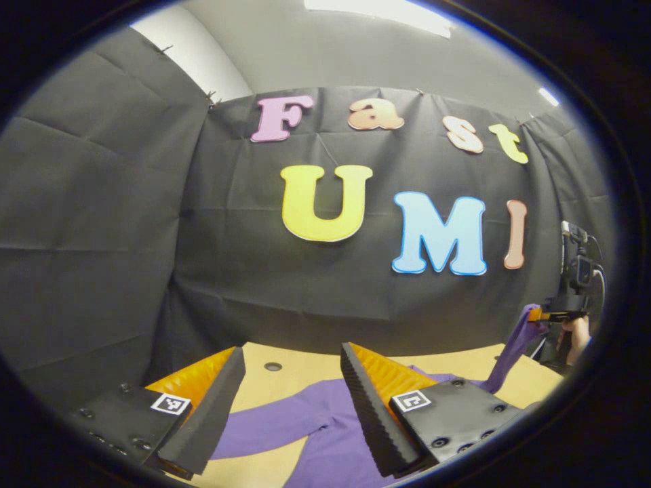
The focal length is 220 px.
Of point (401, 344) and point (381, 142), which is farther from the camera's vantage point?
point (381, 142)

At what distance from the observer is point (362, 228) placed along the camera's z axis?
2.614ft

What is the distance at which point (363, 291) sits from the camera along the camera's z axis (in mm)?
762

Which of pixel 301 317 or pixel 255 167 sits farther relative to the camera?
pixel 255 167

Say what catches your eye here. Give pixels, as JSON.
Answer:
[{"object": "sleeve", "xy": [511, 352]}, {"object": "purple garment", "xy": [325, 440]}, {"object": "wooden table", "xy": [460, 360]}]

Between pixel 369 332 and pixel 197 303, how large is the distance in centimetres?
76.1

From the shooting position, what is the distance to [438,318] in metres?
0.725

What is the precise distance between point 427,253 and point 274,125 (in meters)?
0.989

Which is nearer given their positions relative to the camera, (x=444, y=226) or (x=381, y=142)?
(x=444, y=226)

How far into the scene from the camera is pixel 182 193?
0.932m

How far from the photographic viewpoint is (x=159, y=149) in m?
0.706

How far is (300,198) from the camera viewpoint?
0.862 metres

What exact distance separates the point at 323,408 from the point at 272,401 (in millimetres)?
131

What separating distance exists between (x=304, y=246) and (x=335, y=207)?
0.214 m

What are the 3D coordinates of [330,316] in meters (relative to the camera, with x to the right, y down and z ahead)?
(0.025, 0.302, 0.761)

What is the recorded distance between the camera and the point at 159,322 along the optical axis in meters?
0.732

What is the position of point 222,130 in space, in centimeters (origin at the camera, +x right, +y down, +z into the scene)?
(-55.7, -74.9, 97.3)

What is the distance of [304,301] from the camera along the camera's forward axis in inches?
30.62
